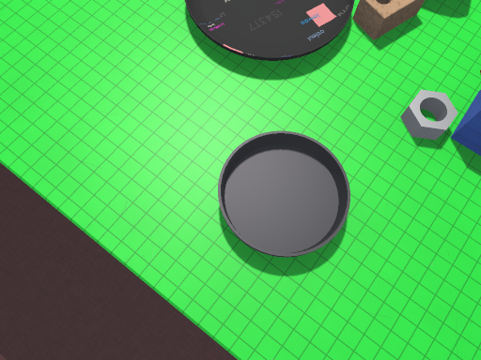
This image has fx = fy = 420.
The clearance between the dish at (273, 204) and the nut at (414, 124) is 3.3 in.
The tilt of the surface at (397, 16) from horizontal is 89°.
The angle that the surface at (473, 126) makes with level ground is 90°.
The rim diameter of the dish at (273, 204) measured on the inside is 4.1 in.
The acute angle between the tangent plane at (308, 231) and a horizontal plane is 0°.
